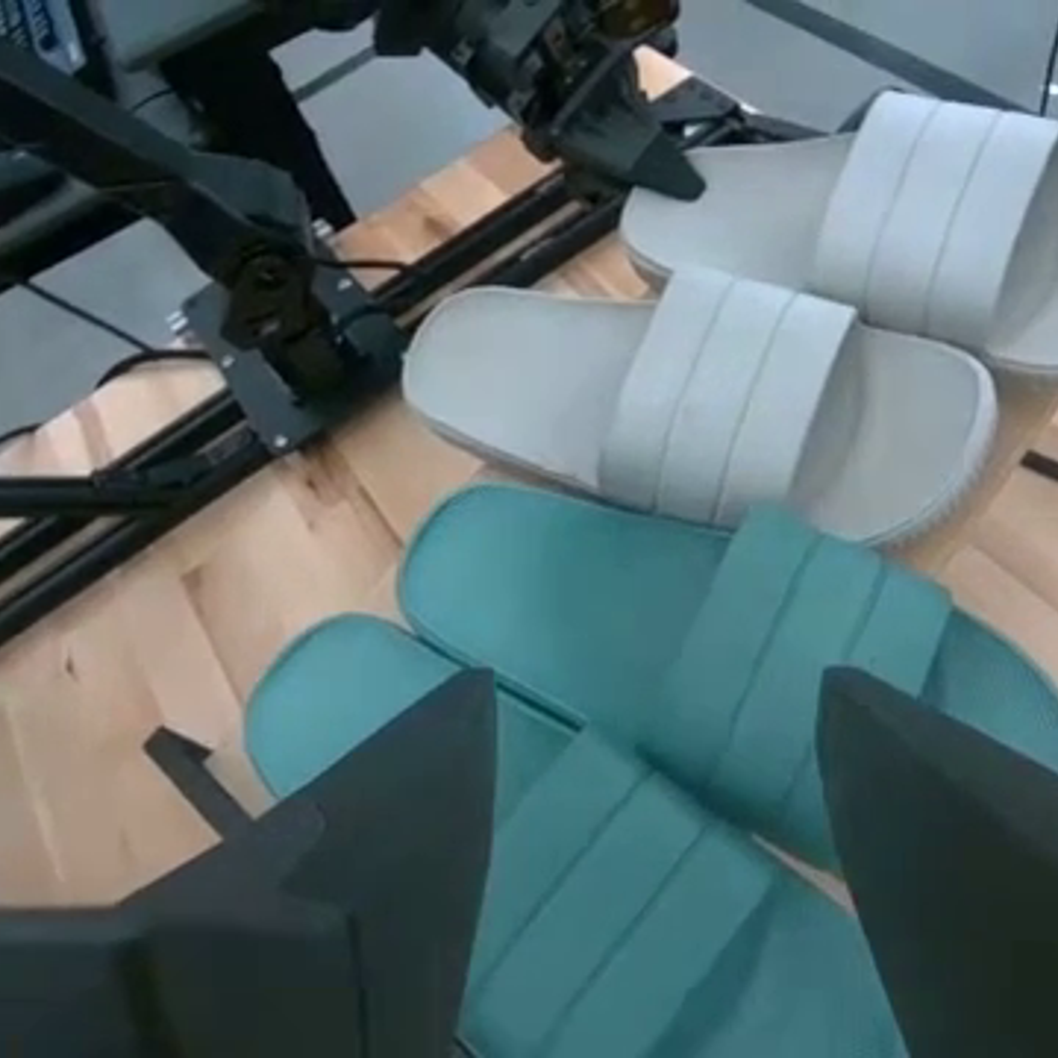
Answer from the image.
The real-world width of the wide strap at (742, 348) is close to 71 mm.
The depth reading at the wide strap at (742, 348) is 358 mm.
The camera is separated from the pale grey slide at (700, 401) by 356 mm.
